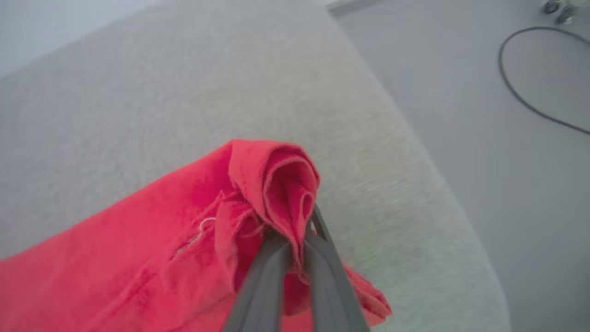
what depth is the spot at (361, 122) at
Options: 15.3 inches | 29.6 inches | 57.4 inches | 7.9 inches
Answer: 7.9 inches
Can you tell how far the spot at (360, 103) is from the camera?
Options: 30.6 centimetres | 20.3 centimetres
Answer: 20.3 centimetres
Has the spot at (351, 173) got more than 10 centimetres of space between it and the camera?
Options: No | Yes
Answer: Yes
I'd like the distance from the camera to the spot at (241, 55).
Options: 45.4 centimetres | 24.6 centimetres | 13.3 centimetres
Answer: 24.6 centimetres
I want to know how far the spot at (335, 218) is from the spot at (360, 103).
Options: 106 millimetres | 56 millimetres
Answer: 106 millimetres
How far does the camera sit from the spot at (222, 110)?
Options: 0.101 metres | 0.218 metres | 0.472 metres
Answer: 0.218 metres
